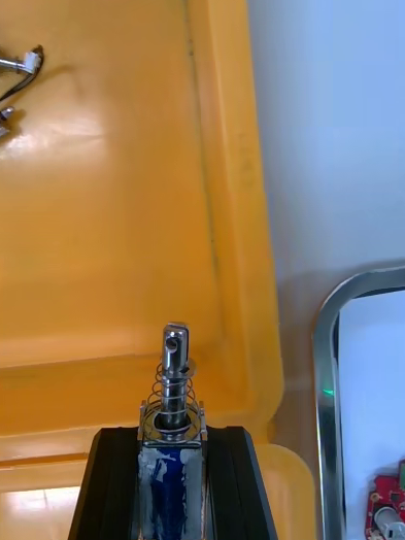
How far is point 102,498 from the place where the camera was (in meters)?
0.079

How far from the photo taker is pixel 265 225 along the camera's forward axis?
177 mm

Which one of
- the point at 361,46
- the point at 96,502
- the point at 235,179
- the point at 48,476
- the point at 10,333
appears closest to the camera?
the point at 96,502

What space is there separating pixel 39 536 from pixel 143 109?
30.0cm

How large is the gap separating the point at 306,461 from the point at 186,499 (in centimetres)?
21.8

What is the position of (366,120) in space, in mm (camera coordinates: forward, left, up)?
(234, -94, 86)

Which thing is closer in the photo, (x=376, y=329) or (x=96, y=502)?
(x=96, y=502)

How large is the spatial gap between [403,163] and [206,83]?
129mm

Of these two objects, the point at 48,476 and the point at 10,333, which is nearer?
the point at 48,476

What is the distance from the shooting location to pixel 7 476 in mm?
203

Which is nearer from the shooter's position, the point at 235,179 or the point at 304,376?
the point at 235,179

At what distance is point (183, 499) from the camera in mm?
93

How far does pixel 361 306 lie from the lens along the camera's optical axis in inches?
10.15

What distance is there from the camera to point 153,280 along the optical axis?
0.815ft

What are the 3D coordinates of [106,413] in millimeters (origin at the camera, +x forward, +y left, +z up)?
(207, 49, -73)

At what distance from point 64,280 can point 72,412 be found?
0.256 ft

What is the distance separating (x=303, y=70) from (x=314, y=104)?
0.020 metres

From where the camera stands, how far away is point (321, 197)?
0.797ft

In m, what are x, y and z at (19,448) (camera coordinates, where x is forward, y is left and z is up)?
(0.201, 0.092, -0.090)

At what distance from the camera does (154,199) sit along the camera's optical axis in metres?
0.236

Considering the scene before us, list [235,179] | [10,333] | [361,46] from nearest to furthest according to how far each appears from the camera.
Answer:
[235,179] < [361,46] < [10,333]

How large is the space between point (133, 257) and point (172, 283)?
29 millimetres

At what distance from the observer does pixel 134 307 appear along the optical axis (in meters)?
0.252
